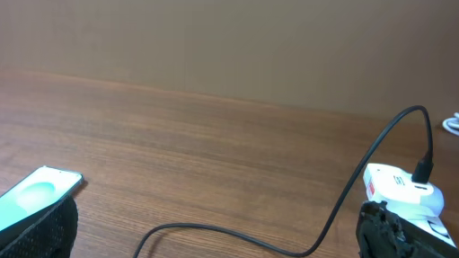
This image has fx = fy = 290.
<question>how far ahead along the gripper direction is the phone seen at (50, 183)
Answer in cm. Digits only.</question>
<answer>21</answer>
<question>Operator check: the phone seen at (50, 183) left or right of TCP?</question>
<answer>left</answer>
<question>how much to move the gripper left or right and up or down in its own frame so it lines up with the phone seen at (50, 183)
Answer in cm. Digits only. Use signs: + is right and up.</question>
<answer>(-21, -16)</answer>
